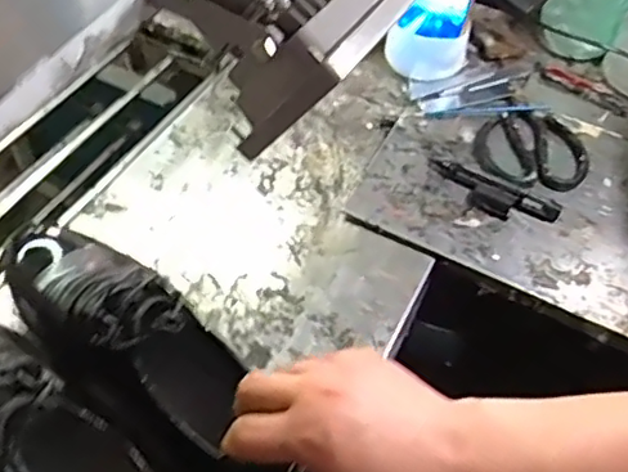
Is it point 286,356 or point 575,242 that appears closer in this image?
point 286,356

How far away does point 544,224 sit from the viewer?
65.0 cm

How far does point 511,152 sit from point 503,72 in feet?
0.417

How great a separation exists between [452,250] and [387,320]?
9.2cm

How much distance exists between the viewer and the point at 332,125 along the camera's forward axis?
0.730 metres

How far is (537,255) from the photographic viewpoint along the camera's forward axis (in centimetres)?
63.3

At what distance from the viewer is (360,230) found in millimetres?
638

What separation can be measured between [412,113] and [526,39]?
0.641 feet

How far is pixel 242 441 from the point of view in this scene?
0.393 metres

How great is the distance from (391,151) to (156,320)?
33.7cm

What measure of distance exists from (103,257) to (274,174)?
190 mm

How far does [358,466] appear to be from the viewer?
1.251 feet

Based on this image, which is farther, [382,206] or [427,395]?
[382,206]

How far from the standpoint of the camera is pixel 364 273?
0.616m

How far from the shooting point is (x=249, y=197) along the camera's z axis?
26.04 inches

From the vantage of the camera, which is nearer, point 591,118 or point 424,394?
point 424,394

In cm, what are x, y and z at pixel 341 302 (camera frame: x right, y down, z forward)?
(2.3, 5.4, 59.9)

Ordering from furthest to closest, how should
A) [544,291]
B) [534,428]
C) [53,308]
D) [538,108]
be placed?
[538,108], [544,291], [53,308], [534,428]

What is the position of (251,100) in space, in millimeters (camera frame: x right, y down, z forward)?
(-30, -65, 337)

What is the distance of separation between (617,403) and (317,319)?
247mm

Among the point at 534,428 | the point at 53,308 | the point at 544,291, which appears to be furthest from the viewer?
the point at 544,291

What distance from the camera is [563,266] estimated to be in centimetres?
62.6

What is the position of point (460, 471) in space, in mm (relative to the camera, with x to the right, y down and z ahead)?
(76, 122, 385)
